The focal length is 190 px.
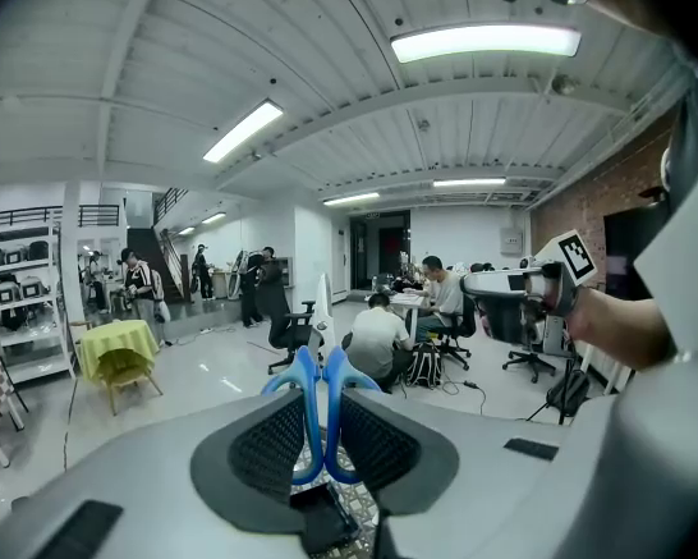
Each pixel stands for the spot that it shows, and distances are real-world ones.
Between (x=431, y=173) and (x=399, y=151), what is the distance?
88.7 cm

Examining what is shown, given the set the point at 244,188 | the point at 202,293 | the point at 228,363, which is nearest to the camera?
the point at 228,363

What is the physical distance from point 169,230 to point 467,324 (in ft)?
23.088

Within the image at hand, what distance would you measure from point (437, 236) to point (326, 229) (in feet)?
9.311

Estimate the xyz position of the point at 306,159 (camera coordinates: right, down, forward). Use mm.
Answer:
(-644, -1954, 2811)

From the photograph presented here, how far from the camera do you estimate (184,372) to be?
1524 millimetres

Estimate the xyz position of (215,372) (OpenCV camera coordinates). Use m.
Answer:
(-1.440, 1.013, 1.654)

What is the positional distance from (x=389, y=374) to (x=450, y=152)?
3290 millimetres

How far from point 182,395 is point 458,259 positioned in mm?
5728

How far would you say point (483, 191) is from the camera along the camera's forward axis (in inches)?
139.44

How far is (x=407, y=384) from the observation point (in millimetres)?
1699

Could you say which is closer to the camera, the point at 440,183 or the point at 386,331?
the point at 386,331

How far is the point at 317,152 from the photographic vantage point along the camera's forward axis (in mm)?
2671

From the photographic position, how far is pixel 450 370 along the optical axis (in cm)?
192.6

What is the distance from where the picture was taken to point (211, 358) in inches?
75.82

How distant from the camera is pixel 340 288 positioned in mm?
5451

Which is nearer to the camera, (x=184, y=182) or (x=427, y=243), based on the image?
(x=184, y=182)

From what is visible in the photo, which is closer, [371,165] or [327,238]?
[371,165]

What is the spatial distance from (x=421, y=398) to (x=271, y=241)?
3931 millimetres

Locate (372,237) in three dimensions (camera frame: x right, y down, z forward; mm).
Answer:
(654, -1159, 5273)

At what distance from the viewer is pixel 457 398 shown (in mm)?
1451

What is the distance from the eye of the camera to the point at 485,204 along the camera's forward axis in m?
4.011

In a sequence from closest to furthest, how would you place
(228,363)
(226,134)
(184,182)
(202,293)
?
(226,134) < (228,363) < (184,182) < (202,293)
